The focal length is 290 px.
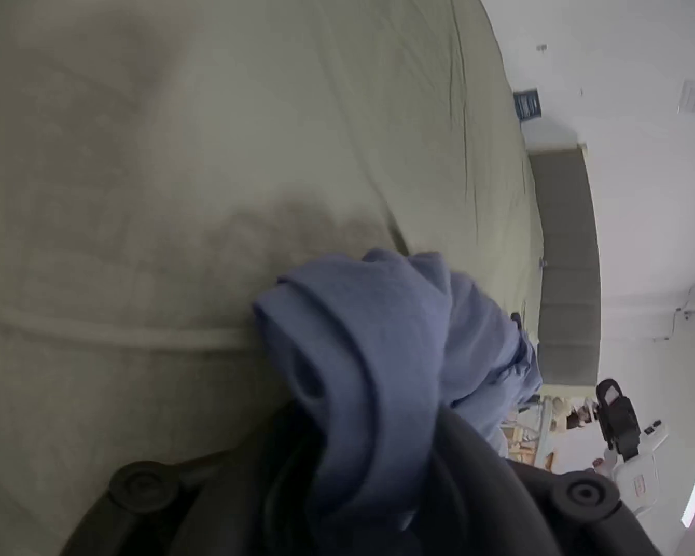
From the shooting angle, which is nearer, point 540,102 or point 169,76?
point 169,76

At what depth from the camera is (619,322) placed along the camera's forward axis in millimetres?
3588

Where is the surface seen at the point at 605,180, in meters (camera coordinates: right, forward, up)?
(1.627, 1.305, 0.580)

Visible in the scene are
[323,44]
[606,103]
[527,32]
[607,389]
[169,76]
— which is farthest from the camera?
[606,103]

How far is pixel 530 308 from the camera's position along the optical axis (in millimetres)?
910

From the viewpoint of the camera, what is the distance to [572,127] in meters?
1.04

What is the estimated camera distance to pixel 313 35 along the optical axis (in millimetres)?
101

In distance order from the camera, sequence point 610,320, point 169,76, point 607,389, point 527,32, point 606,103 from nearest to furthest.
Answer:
point 169,76 → point 607,389 → point 527,32 → point 606,103 → point 610,320

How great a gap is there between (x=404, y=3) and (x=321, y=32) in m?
0.15

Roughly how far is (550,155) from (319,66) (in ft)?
5.04

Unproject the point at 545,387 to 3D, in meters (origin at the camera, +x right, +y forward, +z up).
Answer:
(0.734, 0.900, -0.434)

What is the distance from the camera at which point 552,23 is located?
1.955 feet

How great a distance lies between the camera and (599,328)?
86.1 centimetres

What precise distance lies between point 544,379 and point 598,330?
29.1 cm

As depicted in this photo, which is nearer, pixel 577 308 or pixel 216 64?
pixel 216 64

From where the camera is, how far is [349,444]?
7.3 centimetres

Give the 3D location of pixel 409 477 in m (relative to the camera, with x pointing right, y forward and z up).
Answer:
(0.016, 0.070, -0.057)

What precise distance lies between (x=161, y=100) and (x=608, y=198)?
2.38 m

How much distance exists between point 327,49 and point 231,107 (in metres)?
0.07

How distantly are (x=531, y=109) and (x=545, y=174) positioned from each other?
326 millimetres

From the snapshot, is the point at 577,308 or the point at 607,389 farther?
the point at 577,308

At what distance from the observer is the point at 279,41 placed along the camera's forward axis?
0.09m

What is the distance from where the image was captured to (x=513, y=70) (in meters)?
0.88
